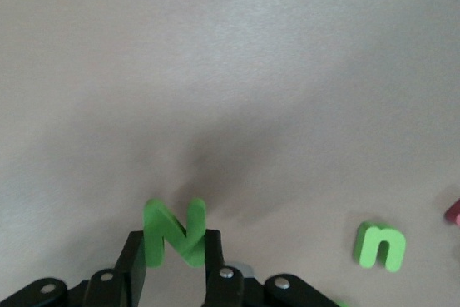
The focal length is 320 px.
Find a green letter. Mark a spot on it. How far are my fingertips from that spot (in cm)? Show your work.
Where the fingertips would meet: pixel (174, 247), depth ≈ 16.4 cm
Green letter: pixel (161, 225), depth ≈ 15.1 cm
Ahead = object depth - fingertip depth = 15.1 - 16.4 = -1.3 cm
Right of the fingertips ≈ -0.5 cm
Down from the fingertips ≈ -1.5 cm
Distance = √(ahead² + right² + down²) = √((-1.3)² + (-0.5)² + (-1.5)²) = 2.0 cm
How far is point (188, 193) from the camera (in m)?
0.179
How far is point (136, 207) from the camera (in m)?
0.180
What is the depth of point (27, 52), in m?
0.172
